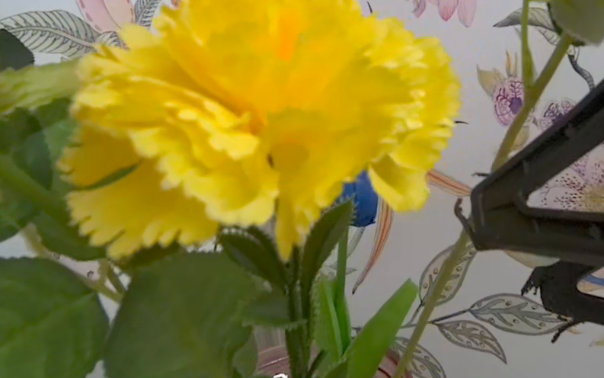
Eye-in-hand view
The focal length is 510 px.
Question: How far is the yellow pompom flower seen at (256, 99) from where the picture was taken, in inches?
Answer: 3.5 in

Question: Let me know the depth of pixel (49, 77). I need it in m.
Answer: 0.142 m

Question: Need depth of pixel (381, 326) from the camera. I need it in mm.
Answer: 234 mm

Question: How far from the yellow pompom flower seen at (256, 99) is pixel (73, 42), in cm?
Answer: 36.0 cm

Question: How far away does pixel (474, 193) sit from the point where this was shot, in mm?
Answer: 128 mm

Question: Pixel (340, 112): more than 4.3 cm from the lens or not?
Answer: Yes

